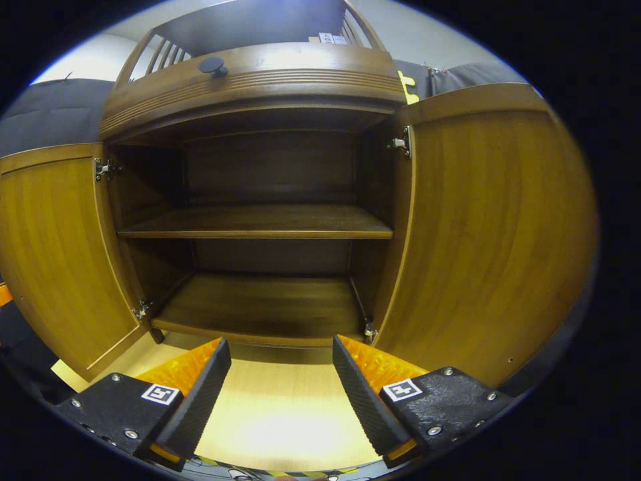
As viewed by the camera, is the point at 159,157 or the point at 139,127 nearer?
the point at 139,127

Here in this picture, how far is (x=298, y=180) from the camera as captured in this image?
15.1 centimetres

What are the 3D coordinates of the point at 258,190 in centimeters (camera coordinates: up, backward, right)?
(4.3, -15.2, -4.6)

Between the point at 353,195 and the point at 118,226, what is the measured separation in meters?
0.159

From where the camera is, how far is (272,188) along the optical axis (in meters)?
0.152

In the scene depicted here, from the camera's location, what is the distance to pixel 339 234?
8.7 cm

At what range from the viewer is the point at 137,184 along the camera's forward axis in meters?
0.090

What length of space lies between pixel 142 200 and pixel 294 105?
111mm

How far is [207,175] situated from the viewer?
14.4 centimetres

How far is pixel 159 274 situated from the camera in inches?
4.63

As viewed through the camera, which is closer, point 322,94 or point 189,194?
point 322,94

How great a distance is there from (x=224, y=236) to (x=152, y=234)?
4.2 cm

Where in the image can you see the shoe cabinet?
(258, 80)

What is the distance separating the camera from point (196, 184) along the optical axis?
0.475 feet

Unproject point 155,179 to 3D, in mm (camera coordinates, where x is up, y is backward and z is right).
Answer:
(49, -107, -109)

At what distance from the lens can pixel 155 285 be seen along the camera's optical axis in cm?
11.1

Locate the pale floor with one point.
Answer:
(278, 420)

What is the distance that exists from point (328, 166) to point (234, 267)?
12.4 cm

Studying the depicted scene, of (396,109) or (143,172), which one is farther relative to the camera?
(143,172)
